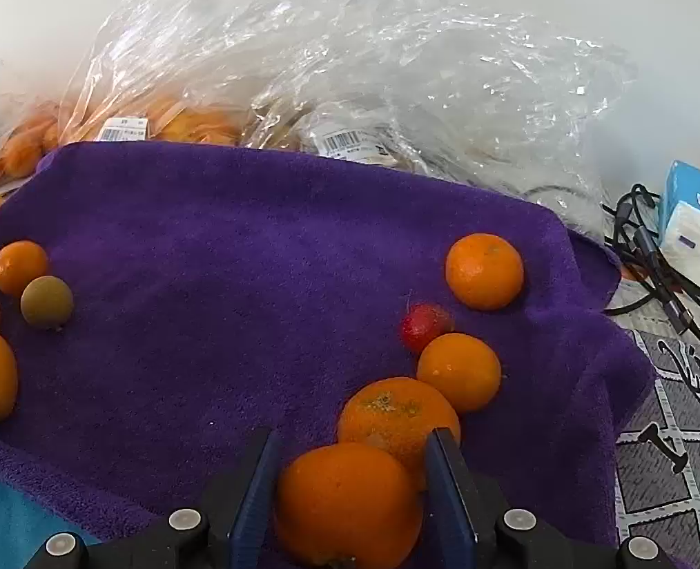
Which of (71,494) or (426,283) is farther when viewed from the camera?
(426,283)

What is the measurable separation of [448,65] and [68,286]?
278 mm

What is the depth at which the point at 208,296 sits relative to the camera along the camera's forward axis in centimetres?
19.6

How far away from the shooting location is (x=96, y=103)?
291mm

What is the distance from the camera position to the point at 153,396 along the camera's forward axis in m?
0.155

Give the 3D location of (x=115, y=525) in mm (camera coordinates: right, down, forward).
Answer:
(-65, 64, 90)

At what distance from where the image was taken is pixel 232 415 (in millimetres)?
152

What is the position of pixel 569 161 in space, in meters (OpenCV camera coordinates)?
(0.168, -0.099, 0.290)

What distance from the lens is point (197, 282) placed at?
0.664ft

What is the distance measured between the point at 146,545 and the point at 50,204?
24.5 centimetres

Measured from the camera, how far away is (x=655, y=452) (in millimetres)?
147

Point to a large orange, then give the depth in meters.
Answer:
(348, 510), 0.097 meters

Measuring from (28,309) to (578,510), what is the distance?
0.242m

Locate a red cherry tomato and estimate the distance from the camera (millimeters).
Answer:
(422, 325), 173 millimeters

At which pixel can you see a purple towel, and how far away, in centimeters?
(240, 275), 20.8 centimeters

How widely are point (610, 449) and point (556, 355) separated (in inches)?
2.10

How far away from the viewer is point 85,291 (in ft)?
0.630

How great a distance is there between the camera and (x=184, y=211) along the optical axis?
243 millimetres

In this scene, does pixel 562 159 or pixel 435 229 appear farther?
pixel 562 159
